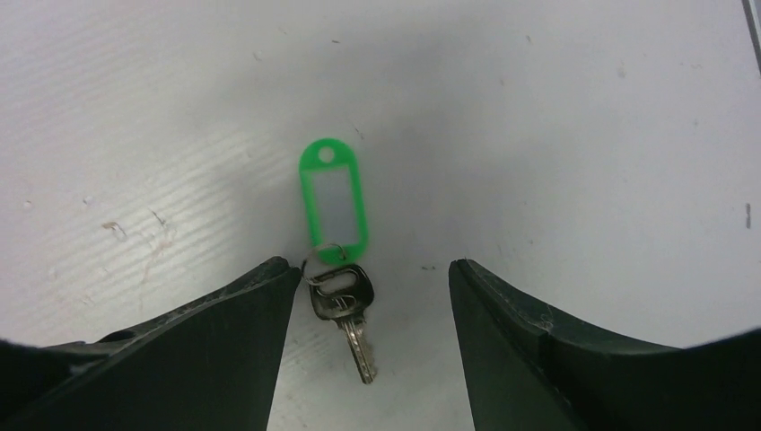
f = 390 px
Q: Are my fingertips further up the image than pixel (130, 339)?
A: Yes.
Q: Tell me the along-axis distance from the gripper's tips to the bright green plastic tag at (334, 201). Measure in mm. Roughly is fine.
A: 18 mm forward.
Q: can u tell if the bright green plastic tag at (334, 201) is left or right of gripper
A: Should be left.
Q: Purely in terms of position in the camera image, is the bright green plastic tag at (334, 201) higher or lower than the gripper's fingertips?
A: The bright green plastic tag at (334, 201) is higher in the camera image.
